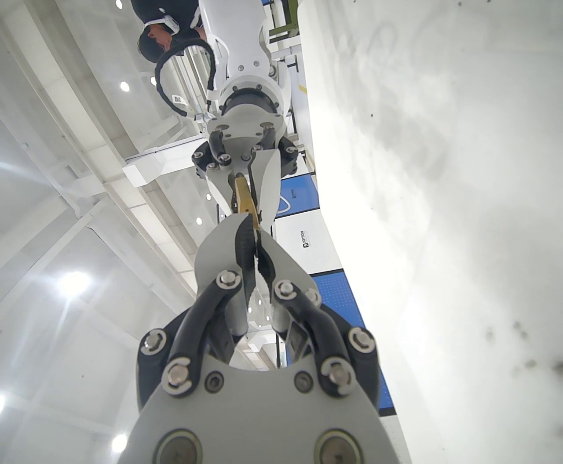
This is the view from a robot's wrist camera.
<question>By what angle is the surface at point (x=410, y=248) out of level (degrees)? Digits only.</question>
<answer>0</answer>
